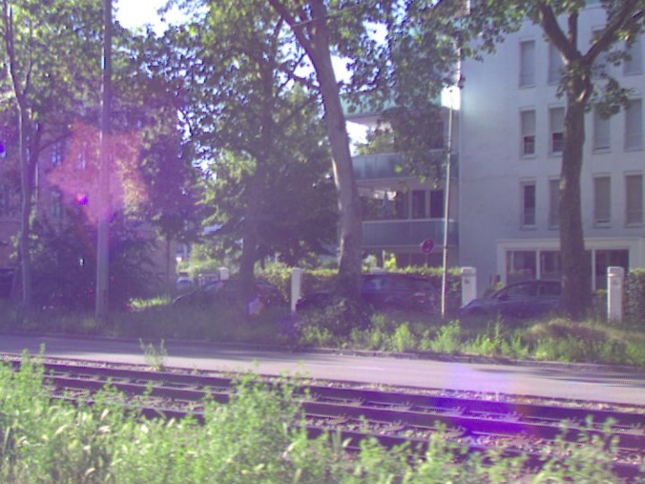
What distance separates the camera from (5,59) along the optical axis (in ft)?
96.6

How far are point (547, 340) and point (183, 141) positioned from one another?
1537 cm

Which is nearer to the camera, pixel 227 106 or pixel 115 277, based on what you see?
pixel 115 277

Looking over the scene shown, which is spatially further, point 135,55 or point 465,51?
point 135,55

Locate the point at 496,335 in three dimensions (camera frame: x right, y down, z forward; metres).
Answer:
(3.68, 1.97, 21.59)

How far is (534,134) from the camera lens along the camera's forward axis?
41.7 meters

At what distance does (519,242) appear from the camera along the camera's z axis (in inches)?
1565

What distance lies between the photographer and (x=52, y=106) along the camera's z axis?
31.0m

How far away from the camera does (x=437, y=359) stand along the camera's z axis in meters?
19.6

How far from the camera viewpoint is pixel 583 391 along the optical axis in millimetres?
13259

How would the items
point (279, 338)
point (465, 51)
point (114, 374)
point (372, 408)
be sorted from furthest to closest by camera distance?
point (465, 51) → point (279, 338) → point (114, 374) → point (372, 408)

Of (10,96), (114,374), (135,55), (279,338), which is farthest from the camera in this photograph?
(135,55)

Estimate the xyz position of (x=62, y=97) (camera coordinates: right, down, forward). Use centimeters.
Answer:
(-948, -511, 3377)

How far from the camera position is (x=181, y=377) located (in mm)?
13554

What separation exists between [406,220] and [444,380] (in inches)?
1112

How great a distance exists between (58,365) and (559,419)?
7.78 meters

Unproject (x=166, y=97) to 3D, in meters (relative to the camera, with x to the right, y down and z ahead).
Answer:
(-5.15, -4.60, 30.92)

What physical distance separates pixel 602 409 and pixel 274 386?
13.1 feet

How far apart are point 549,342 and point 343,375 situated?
6.17m

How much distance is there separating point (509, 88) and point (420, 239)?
722 centimetres

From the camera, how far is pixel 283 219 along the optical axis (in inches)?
1844

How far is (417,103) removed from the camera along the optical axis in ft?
100.0
